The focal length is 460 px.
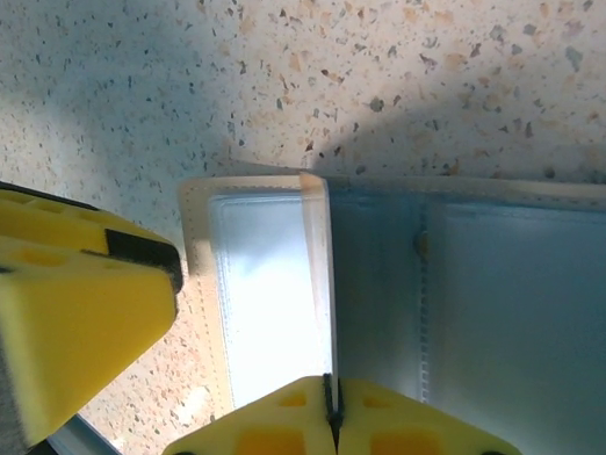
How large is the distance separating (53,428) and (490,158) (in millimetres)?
104

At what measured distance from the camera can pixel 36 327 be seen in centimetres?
8.7

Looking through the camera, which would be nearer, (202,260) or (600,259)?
(600,259)

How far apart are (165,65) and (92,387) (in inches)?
4.12

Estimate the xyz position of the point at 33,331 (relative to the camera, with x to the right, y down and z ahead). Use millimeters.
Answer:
(-50, 19, 87)

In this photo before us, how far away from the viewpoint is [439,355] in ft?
0.35

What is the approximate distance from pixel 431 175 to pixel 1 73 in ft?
0.78

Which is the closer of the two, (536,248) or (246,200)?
(536,248)

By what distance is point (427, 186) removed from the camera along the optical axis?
0.338 feet

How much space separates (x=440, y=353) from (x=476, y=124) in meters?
0.05

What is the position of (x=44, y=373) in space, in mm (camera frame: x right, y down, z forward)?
(-49, 28, 89)

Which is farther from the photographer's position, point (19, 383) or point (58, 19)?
point (58, 19)

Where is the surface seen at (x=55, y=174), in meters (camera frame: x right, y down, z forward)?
(-0.118, -0.025, 0.224)

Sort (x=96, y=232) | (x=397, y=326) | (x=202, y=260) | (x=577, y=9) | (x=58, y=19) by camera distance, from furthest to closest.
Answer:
1. (x=58, y=19)
2. (x=202, y=260)
3. (x=96, y=232)
4. (x=397, y=326)
5. (x=577, y=9)

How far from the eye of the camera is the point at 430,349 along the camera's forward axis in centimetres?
10.8

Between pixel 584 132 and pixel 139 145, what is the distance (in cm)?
14.6

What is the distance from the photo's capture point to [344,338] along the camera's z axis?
0.12 m

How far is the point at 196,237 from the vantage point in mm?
160

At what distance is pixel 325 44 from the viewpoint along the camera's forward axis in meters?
0.11

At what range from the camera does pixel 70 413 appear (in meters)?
0.09

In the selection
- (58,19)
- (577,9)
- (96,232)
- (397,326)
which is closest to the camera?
(577,9)

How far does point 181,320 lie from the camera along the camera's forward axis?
0.18 meters

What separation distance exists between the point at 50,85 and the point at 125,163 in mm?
63
